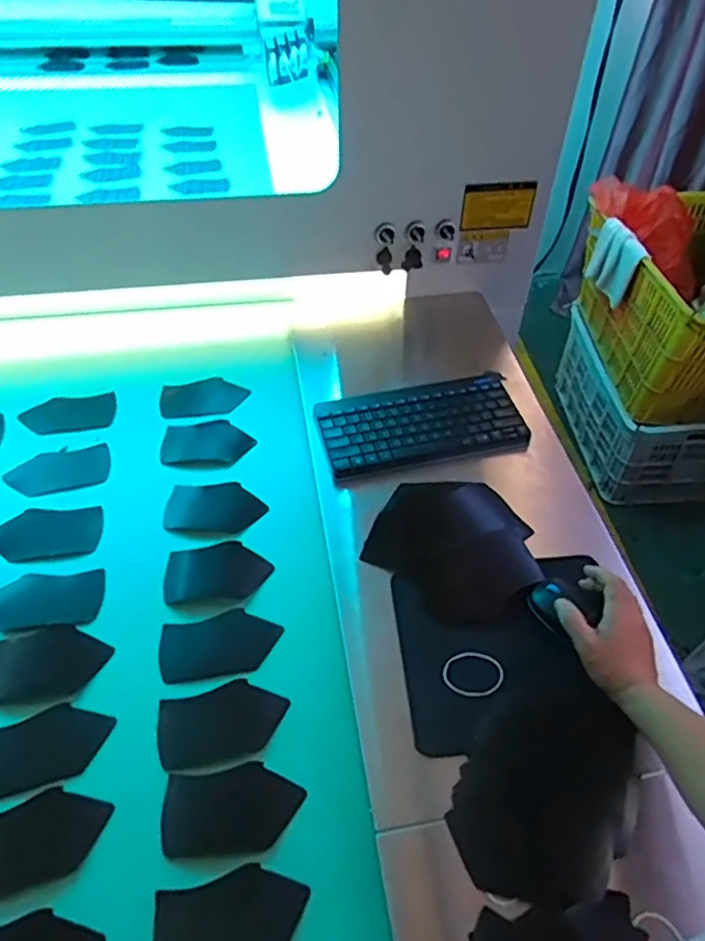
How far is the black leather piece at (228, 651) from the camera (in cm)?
70.8
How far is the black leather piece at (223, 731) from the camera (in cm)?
64.9
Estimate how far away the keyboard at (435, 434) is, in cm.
88.8
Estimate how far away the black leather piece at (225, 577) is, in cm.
76.4
